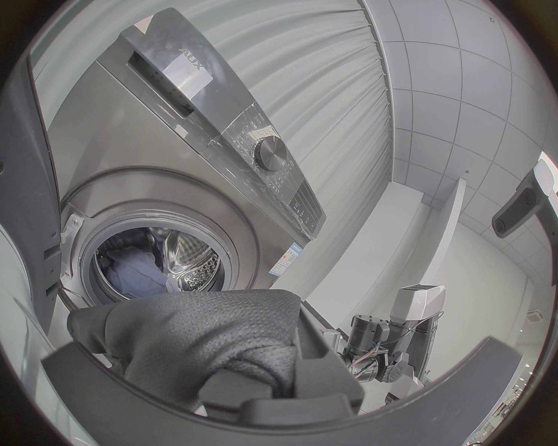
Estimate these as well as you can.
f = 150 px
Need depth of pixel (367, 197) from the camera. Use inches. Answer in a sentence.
Pixel (367, 197) appears at a camera distance of 79.8 in.

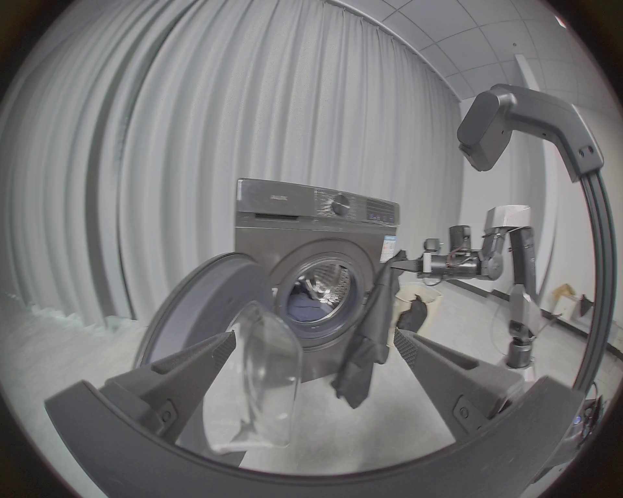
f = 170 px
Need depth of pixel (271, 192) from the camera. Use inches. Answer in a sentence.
Pixel (271, 192) appears at a camera distance of 16.6 in.

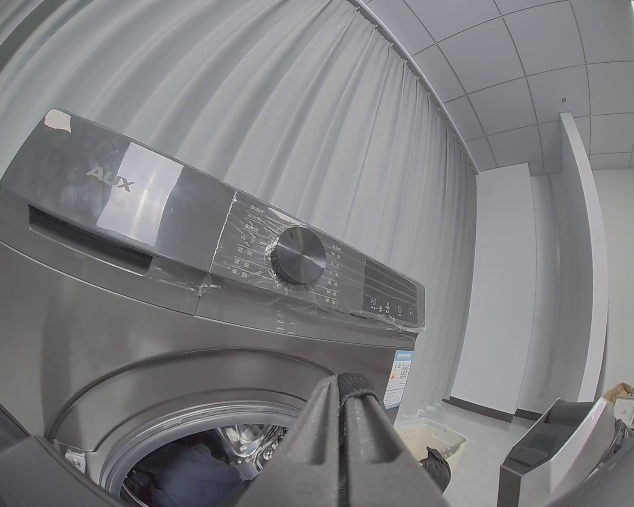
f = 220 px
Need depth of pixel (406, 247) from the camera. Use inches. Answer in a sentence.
Pixel (406, 247) appears at a camera distance of 51.2 in.

